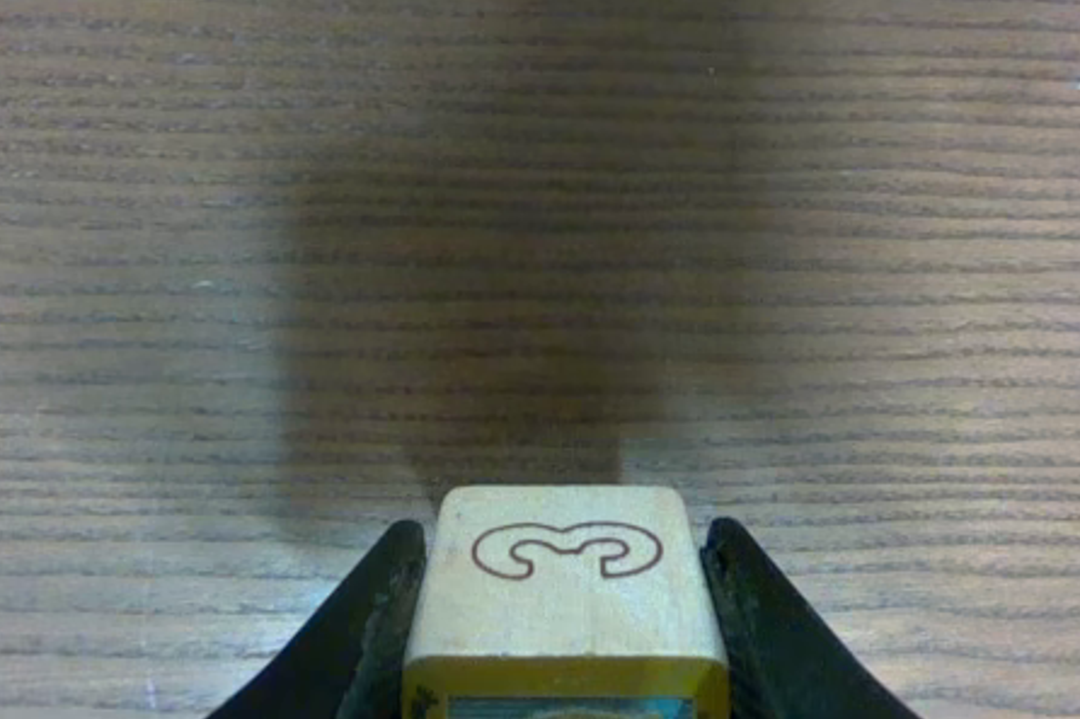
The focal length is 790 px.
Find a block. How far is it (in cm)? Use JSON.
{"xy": [567, 628], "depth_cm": 7.8}
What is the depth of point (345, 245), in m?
0.120
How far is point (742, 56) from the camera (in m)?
0.124
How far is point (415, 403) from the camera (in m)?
0.122
